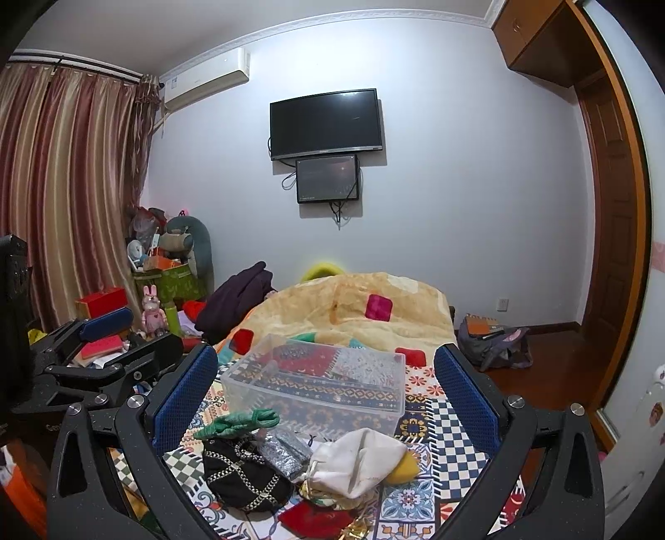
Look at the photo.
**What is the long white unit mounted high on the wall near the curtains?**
It is an air conditioner.

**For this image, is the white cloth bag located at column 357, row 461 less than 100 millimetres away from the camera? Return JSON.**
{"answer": false}

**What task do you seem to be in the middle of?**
It looks like I may be sorting the pile of small fabric items, perhaps into the clear plastic box.

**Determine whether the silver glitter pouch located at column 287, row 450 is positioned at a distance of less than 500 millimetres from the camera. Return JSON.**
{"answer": true}

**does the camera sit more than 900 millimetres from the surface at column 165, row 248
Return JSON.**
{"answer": true}

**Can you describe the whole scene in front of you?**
I see a room with pale walls, striped curtains, a wall-mounted screen and an air conditioner above a cluttered area. In front of me is a surface covered with patterned cloth, holding a clear plastic box and a pile of fabric items. An arched wooden doorway is on the right, and two black gripper jaws with blue pads reach in from the sides.

